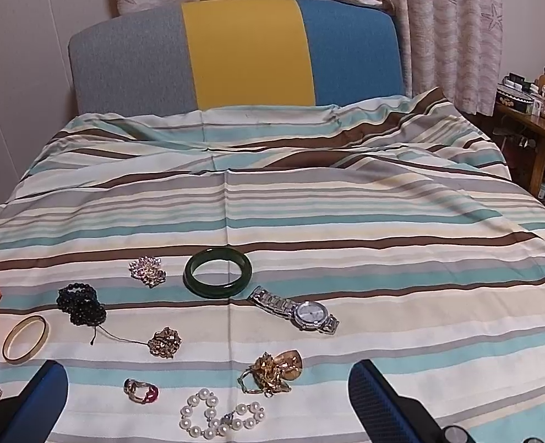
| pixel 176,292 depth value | 33.4 cm |
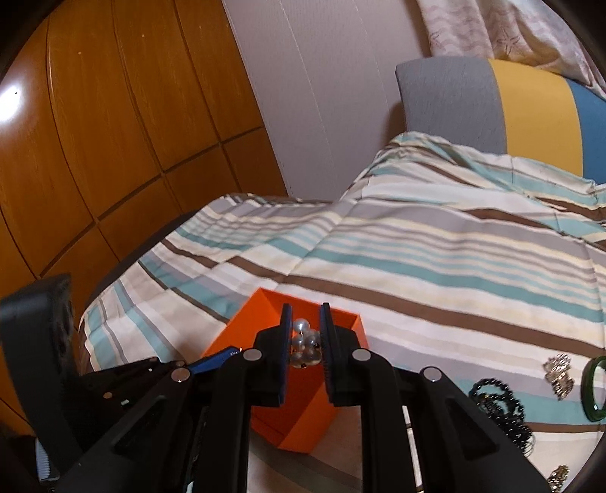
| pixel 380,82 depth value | 84.6 cm |
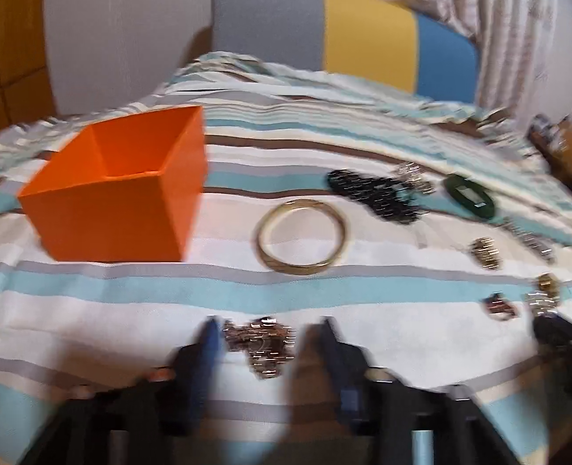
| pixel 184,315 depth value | 12.1 cm |
